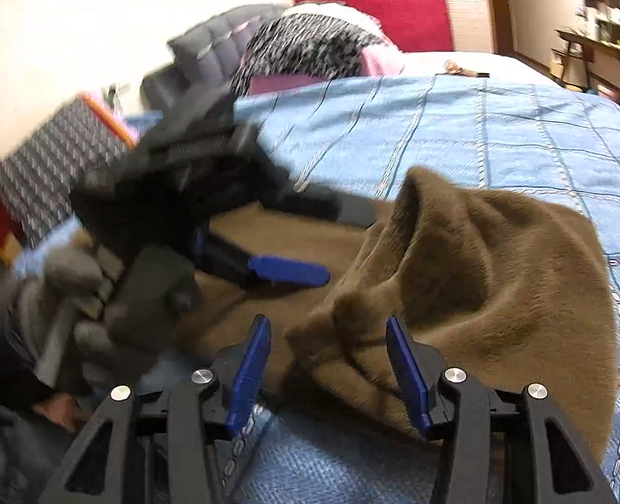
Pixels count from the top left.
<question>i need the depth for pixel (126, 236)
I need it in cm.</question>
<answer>13.1 cm</answer>
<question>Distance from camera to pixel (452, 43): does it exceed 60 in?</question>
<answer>yes</answer>
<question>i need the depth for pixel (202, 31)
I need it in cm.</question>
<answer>119.2 cm</answer>
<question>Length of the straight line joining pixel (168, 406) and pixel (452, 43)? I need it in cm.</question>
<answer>379.9 cm</answer>
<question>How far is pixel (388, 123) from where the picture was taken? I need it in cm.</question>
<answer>51.3 cm</answer>
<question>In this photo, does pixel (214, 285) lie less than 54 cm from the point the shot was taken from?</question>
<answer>yes</answer>
